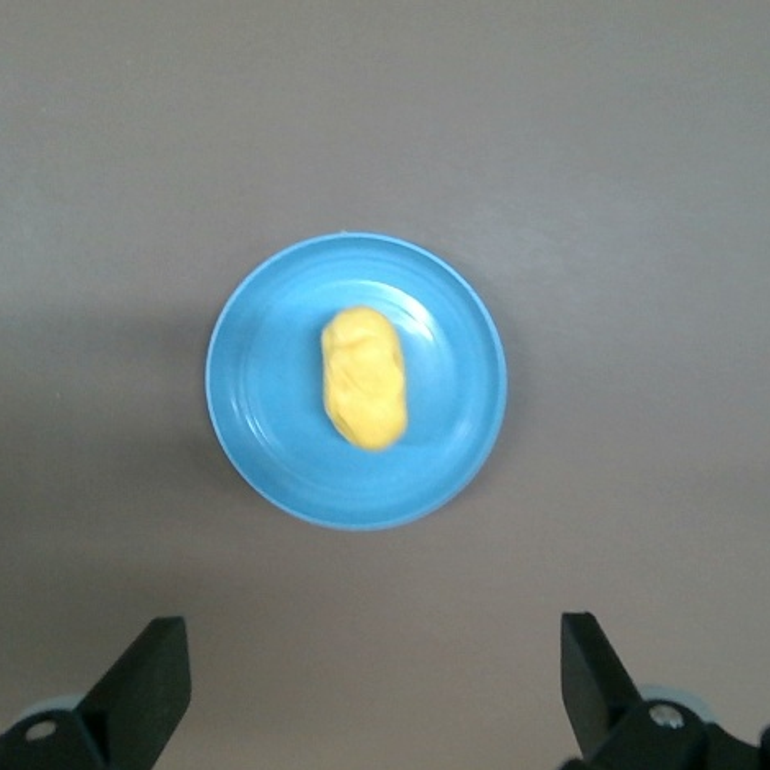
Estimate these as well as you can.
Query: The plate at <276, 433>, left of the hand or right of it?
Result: Left
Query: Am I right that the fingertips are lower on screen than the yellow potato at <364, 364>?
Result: Yes
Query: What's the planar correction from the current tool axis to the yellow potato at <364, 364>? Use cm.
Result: 1.9 cm to the left, then 5.2 cm up
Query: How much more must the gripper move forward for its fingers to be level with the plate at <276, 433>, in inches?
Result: 10.9 in
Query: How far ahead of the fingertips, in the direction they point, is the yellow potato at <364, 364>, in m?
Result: 0.232 m
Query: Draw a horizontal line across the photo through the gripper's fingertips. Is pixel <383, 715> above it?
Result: No
